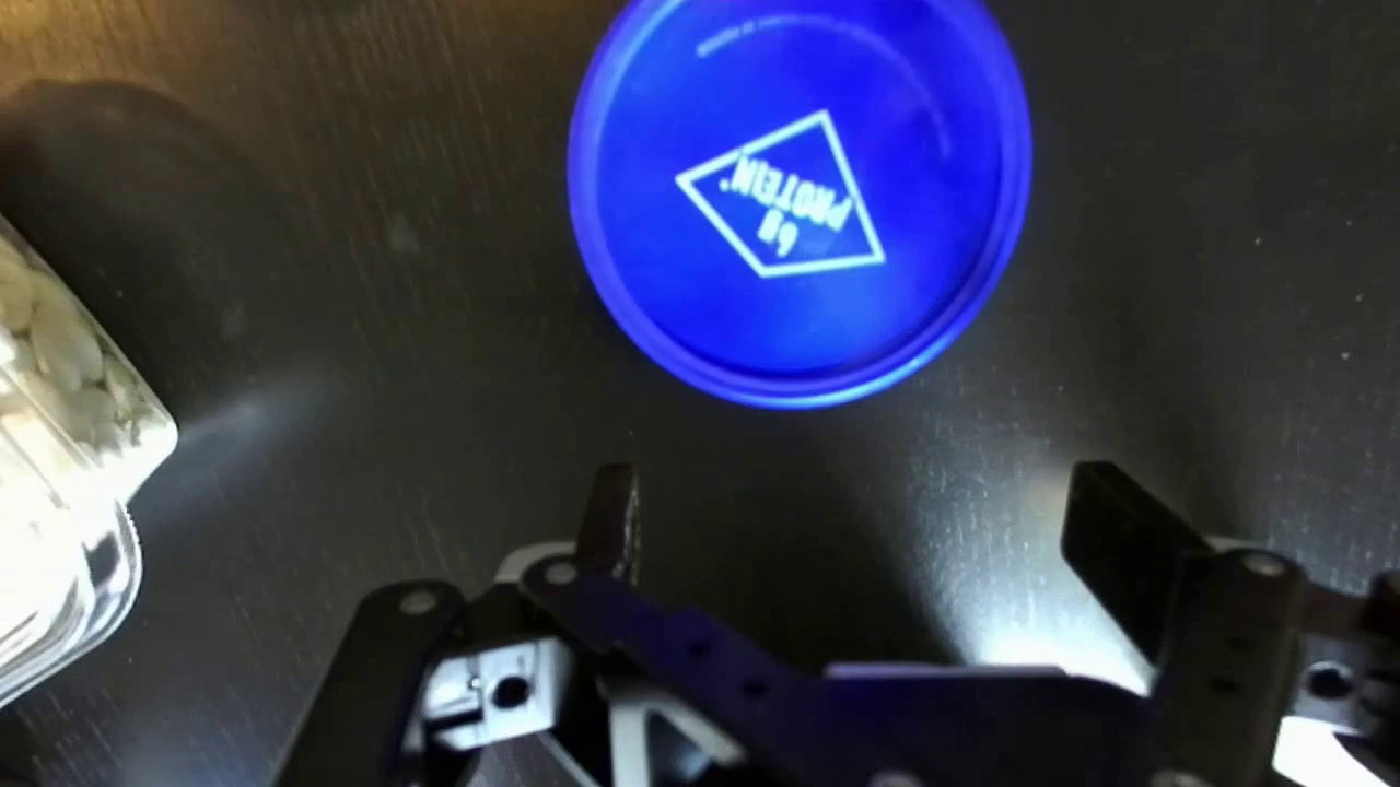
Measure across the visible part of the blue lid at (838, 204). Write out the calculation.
Physical size: about 8.6 cm
Edges: (571, 204), (1025, 204)
Size in the image = 1025 - 571 = 454 px
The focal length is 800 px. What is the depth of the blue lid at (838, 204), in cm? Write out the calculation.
Distance from the camera = focal length * physical size / size in the image = 800 * 8.6 / 454 = 15.2 cm
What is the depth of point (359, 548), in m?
0.24
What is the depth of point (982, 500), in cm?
24.7
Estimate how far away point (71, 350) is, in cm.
19.5
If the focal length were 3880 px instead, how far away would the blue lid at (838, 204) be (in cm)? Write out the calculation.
Distance from the camera = focal length * physical size / size in the image = 3880 * 8.6 / 454 = 73.5 cm
